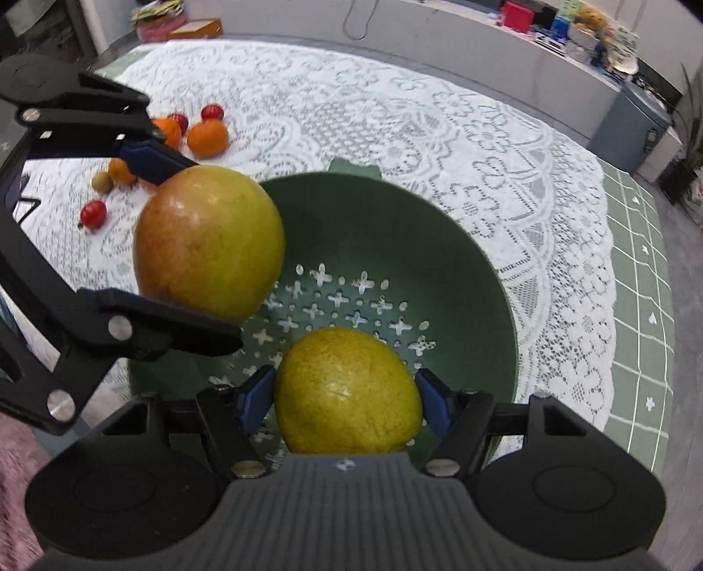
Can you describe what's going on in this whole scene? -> Two black robot grippers are working over a dark green colander on a table, each with a large yellowish fruit at its jaws. The table has a white lace cloth over a green checked one, with small orange and red fruits lying at the upper left. Behind it are a grey bin, a plant and a ledge with assorted items on it.
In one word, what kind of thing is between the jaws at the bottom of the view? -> Fruit
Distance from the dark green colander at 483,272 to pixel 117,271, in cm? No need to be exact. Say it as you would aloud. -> thirty centimetres
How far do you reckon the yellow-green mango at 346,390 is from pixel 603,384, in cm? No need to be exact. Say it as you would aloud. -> twenty-five centimetres
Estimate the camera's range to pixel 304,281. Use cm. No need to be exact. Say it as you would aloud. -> twenty-five centimetres
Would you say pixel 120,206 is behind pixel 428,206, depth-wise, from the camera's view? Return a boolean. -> true
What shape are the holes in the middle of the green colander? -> Many of them are shaped like little crosses or four-petalled flowers.
